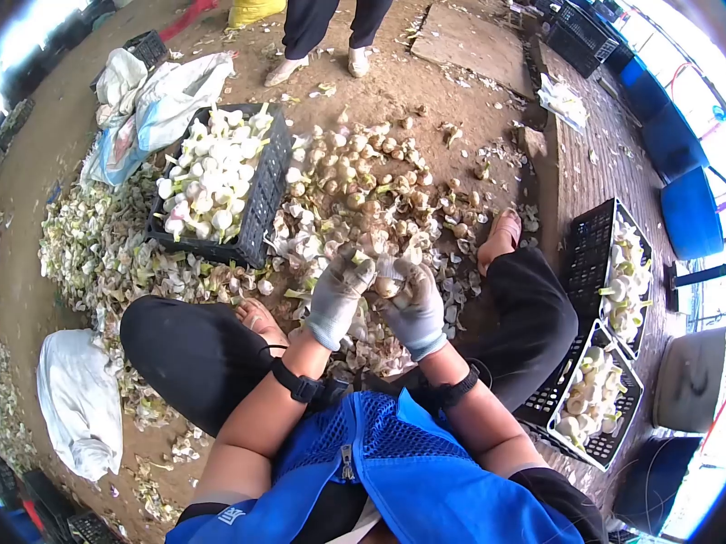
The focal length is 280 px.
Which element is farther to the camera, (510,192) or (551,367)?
(510,192)

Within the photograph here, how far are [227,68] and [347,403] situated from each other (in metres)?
1.28

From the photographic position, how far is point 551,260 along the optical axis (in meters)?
0.77

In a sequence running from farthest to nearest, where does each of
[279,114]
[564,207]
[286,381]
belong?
[564,207], [279,114], [286,381]

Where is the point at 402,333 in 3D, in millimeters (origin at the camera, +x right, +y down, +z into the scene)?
(53, 82, 365)

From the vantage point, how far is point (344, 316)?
0.35 m

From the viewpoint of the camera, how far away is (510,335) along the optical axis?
0.45 meters

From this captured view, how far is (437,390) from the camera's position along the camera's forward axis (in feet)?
1.21

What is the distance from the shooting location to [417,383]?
1.320 feet

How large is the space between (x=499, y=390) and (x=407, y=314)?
22.8cm

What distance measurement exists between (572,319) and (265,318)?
0.73 m

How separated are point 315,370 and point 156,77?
4.438ft

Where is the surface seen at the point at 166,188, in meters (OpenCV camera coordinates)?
(-0.493, -0.213, 0.551)

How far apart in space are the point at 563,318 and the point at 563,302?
39mm

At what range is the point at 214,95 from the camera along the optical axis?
842 mm

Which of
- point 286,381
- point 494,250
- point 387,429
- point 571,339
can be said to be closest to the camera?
point 387,429

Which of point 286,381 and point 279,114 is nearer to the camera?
point 286,381

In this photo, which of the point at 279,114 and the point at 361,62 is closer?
the point at 279,114

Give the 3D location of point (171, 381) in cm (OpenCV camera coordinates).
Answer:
(-26.5, 15.3, 29.8)

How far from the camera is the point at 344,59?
0.99 metres

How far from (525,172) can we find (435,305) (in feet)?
3.09

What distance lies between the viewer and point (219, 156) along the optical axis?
22.29 inches

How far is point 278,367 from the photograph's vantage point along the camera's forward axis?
0.34 metres
